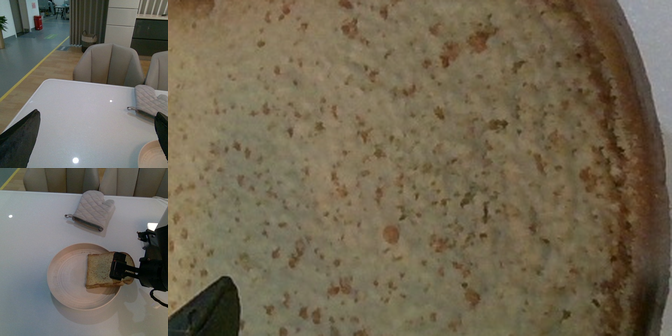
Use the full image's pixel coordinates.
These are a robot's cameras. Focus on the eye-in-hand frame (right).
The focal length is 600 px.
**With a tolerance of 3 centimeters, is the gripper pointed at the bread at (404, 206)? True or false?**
True

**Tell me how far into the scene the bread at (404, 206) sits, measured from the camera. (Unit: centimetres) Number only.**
11.3

